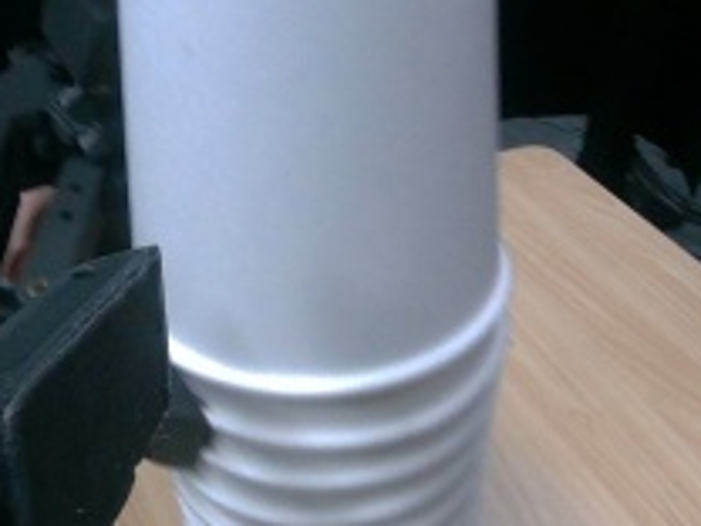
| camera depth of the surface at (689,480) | 42.1 centimetres |
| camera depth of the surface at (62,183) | 18.8 centimetres |
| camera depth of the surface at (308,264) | 12.8 centimetres |
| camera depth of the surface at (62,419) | 6.8 centimetres |
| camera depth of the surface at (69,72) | 20.7 centimetres |
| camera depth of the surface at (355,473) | 15.0 centimetres |
